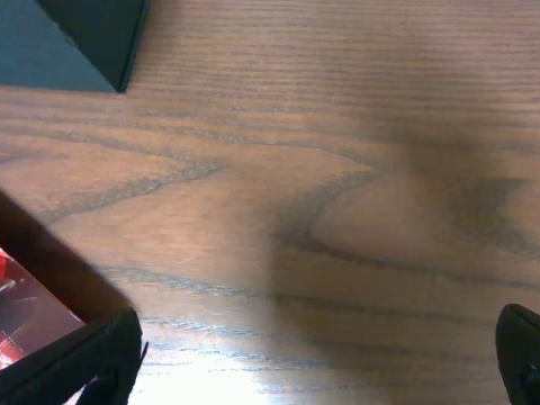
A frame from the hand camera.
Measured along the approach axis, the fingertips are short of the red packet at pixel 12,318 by 3 centimetres.
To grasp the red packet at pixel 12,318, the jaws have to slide left.
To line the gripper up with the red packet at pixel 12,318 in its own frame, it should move 11 centimetres left and 3 centimetres down.
